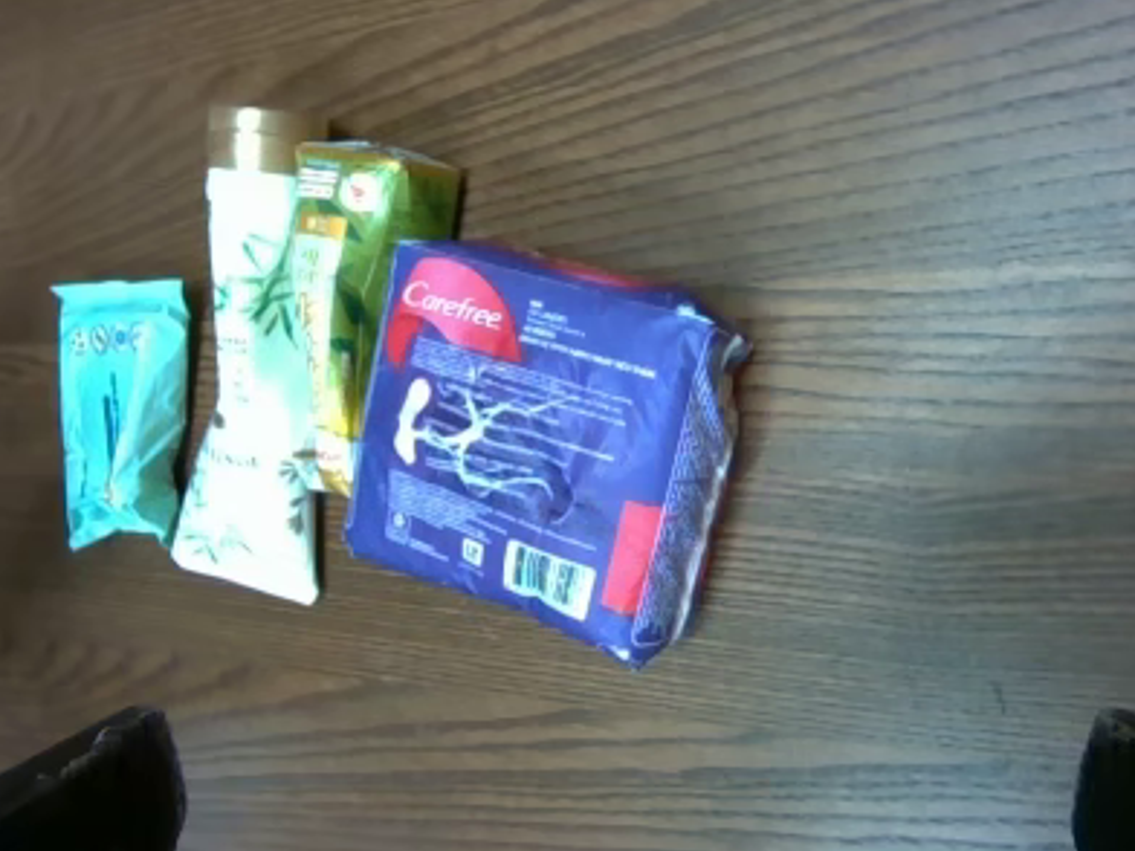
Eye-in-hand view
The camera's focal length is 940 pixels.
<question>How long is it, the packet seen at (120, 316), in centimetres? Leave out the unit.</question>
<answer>12</answer>
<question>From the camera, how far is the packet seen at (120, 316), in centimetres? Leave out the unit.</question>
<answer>44</answer>
